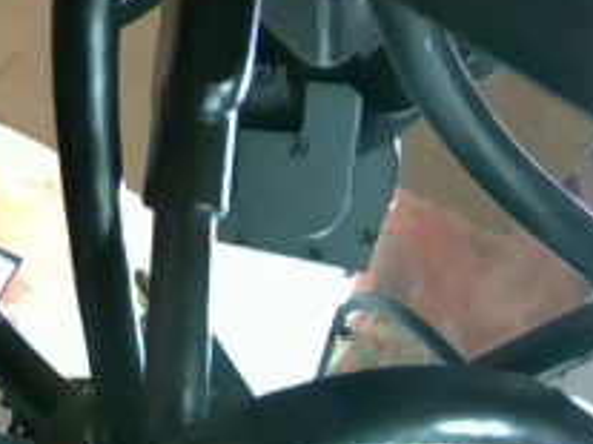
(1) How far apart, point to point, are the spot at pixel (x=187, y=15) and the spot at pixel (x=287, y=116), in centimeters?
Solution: 15.5 centimeters
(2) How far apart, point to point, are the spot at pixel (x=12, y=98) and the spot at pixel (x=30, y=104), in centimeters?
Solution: 1.9 centimeters
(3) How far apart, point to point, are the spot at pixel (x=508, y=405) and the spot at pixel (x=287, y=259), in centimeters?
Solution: 19.3 centimeters
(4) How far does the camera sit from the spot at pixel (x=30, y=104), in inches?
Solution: 36.3 inches
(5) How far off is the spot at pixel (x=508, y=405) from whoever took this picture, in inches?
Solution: 3.8 inches
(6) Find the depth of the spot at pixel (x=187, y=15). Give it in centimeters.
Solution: 8.6 centimeters
